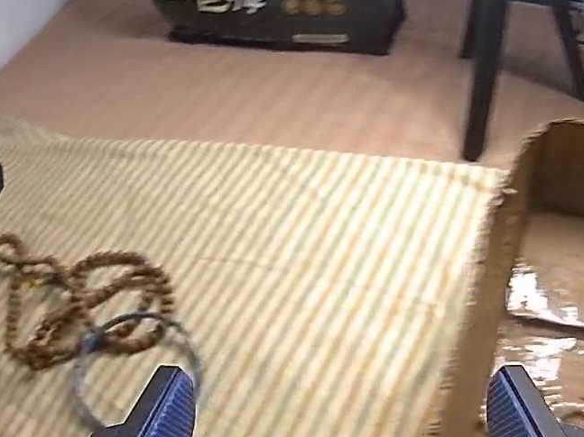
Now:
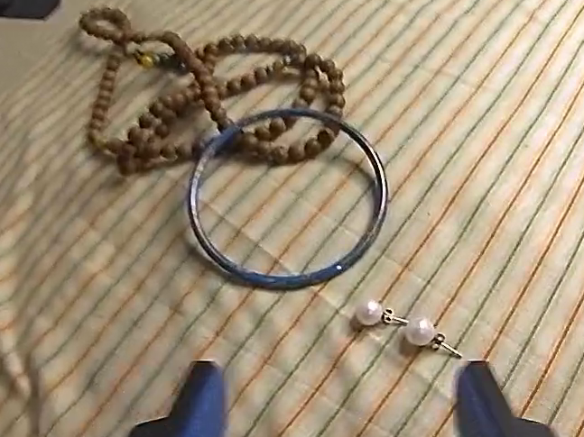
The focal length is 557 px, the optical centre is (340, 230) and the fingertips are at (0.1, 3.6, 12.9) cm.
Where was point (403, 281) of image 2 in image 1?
[216, 424]
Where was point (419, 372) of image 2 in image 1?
out of view
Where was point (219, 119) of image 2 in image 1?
[90, 325]
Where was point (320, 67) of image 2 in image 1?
[156, 273]
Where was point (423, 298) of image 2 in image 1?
[230, 434]
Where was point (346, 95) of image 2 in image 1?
[174, 293]
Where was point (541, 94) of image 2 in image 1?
[316, 262]
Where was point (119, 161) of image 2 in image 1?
[30, 362]
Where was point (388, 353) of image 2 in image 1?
out of view
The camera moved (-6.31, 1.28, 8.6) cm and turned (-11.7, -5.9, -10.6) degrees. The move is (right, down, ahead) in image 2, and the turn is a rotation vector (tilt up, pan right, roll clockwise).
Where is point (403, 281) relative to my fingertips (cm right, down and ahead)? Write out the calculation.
Match in image 1: (216, 424)
Lens distortion: too large to triangulate
Depth ≈ 17.7 cm
Right of the camera = (x − centre x) × depth ÷ focal length = (403 − 340) × 17.7 ÷ 557 = 2.0 cm
Down from the camera = (y − centre y) × depth ÷ focal length = (281 − 230) × 17.7 ÷ 557 = 1.6 cm
From the fingertips = (right, down, depth) − fingertips = (2.0, 1.6, 17.7) − (0.1, 3.6, 12.9) = (1.9, -2.0, 4.8) cm
Between the fingers? no
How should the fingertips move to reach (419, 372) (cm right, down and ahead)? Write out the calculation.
Match in image 1: out of view, so can't triangulate
Depth ≈ 16.1 cm
Right of the camera = (x − centre x) × depth ÷ focal length = (419 − 340) × 16.1 ÷ 557 = 2.3 cm
Down from the camera = (y − centre y) × depth ÷ focal length = (372 − 230) × 16.1 ÷ 557 = 4.1 cm
From the fingertips = (right, down, depth) − fingertips = (2.3, 4.1, 16.1) − (0.1, 3.6, 12.9) = (2.2, 0.5, 3.2) cm
Between the fingers? no
